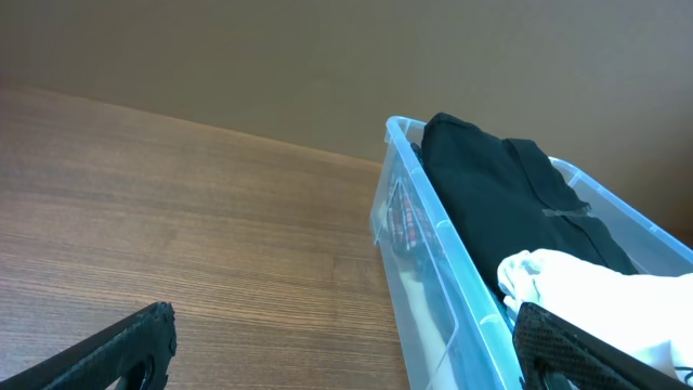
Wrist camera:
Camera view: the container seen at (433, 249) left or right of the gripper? right
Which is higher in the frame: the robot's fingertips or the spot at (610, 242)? the spot at (610, 242)
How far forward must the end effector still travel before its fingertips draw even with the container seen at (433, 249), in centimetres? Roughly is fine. 14 cm
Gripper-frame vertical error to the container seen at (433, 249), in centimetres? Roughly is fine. down 7 cm
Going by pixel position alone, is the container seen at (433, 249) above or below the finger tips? above
